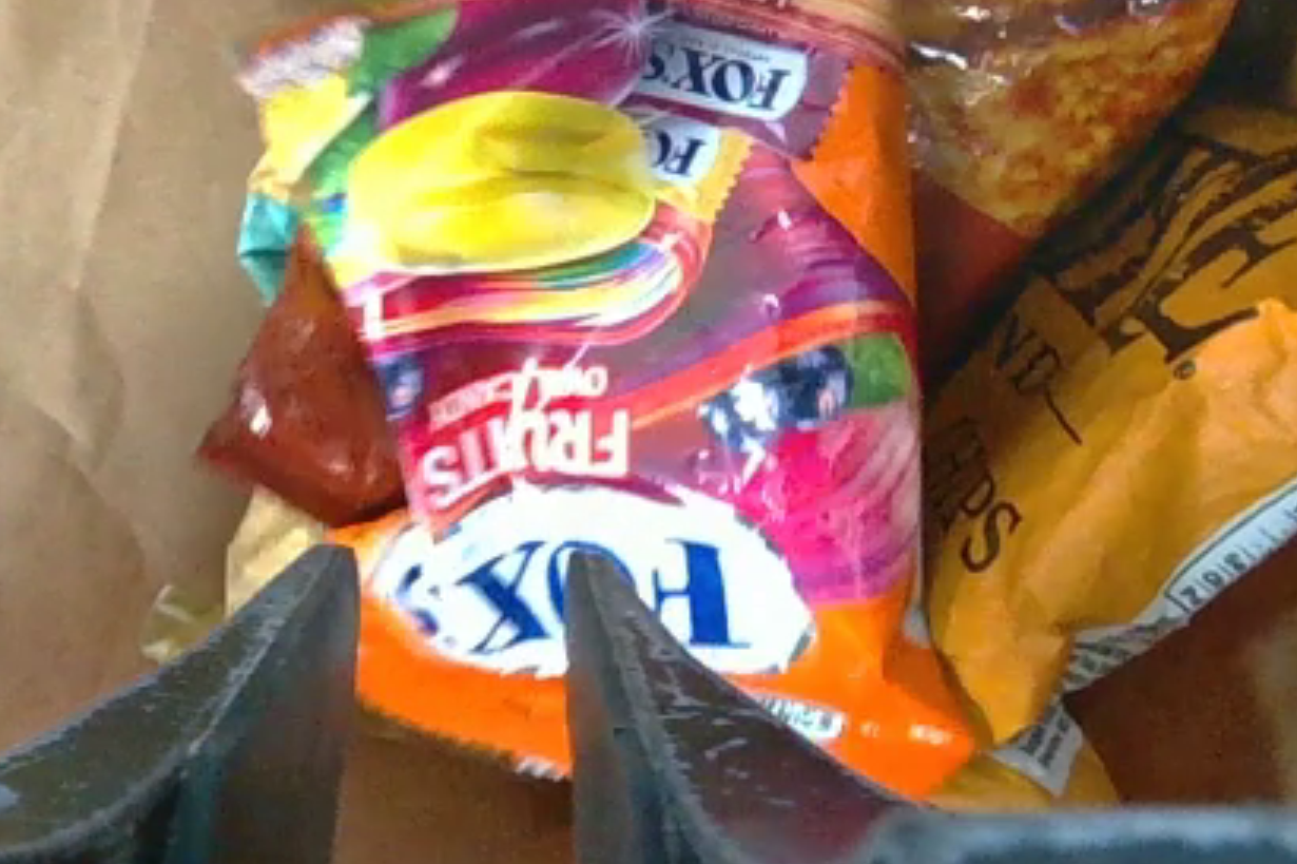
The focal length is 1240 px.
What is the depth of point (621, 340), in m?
0.192
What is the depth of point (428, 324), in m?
0.202
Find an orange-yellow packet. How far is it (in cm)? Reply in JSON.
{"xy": [1295, 286], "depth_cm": 16.1}
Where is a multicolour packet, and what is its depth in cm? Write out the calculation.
Location: (608, 213)
Opposite edges: (345, 298), (910, 260)
Size in pixels = √((910 − 345)² + (298 − 260)²) = 566 px
Actual size ≈ 9.0 cm
Depth = focal length × actual size ÷ size in pixels = 1240 × 9.0 ÷ 566 = 19.7 cm
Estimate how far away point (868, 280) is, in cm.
18.3
